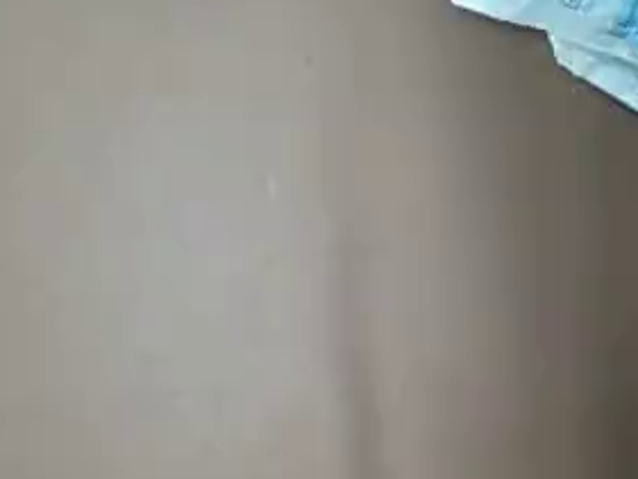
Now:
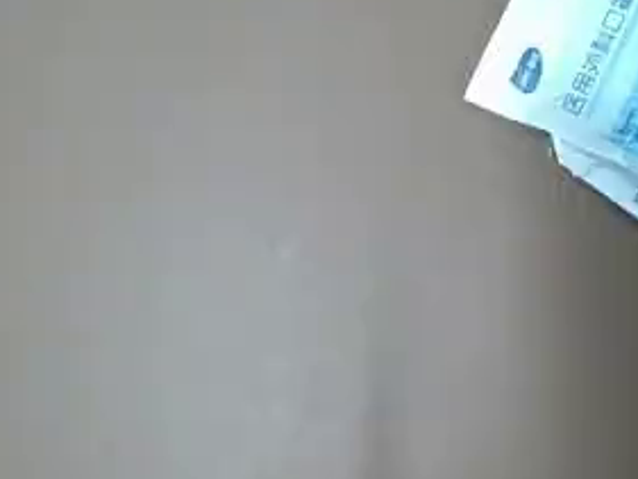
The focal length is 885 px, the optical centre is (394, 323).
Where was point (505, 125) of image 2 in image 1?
[496, 28]
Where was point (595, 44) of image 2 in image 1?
out of view
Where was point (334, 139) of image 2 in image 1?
[314, 60]
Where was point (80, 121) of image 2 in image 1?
[31, 67]
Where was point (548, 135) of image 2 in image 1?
[544, 34]
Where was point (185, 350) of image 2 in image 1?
[178, 303]
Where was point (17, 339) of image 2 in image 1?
out of view
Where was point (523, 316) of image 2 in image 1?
[531, 231]
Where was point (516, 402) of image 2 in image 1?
[530, 320]
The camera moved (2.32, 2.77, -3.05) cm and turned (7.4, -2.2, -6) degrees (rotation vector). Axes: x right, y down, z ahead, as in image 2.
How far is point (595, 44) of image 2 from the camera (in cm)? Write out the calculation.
Same point in image 1: out of view, so can't triangulate
Depth ≈ 51.3 cm
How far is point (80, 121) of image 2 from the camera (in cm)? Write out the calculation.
Same point in image 1: (31, 67)
Lens distortion: small
Without the rotation = (31, 67) rotated by (-7.4, 2.2, 6) degrees = (102, 157)
Shift in y = 157 − 121 = 36 px
Pixels from centre = 157 − 323 = -166 px
Depth = (focal length × move down − pixels from centre × move ahead) / shift = (885 × 2.77 − (-166) × (-3.05)) / 36 = (2451.45 − 506.3) / 36 = 1945.15 / 36 = 54.0 cm
